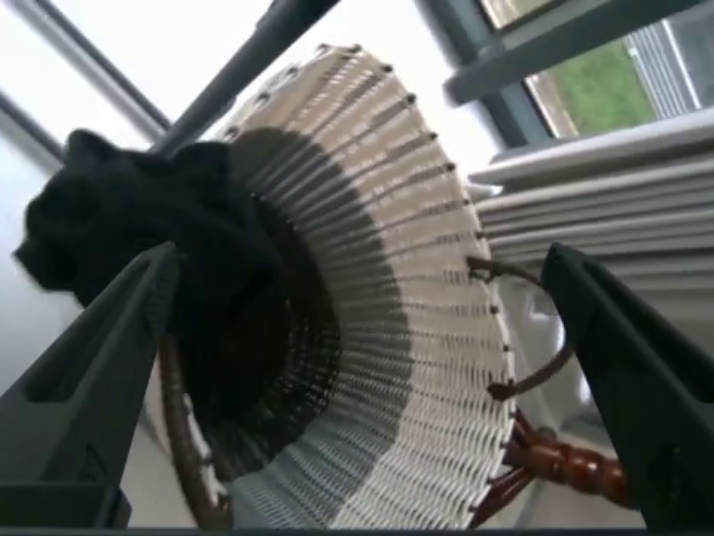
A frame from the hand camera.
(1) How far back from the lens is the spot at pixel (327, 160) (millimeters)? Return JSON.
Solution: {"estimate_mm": 568}
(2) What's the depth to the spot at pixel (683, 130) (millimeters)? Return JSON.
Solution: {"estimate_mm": 806}
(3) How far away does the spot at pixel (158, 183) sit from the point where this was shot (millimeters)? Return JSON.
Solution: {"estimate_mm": 279}
